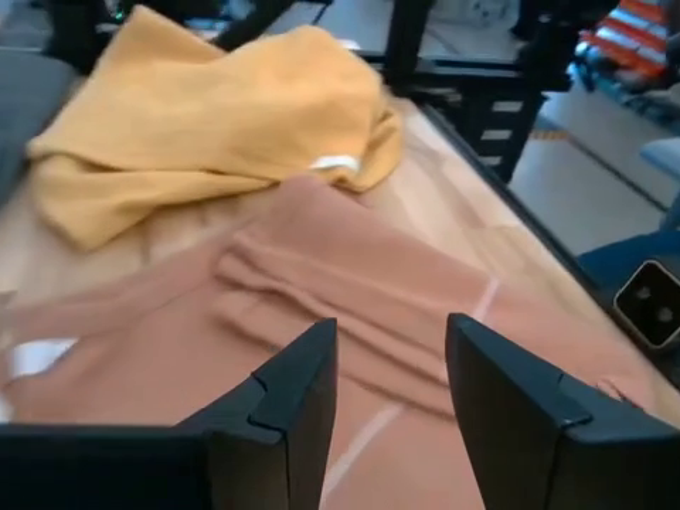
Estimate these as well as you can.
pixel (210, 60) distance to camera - 477 mm
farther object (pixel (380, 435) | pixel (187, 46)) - pixel (187, 46)
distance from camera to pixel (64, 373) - 227 mm
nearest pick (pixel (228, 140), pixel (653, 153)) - pixel (228, 140)
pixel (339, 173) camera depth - 377 mm
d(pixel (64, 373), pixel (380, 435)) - 158 mm
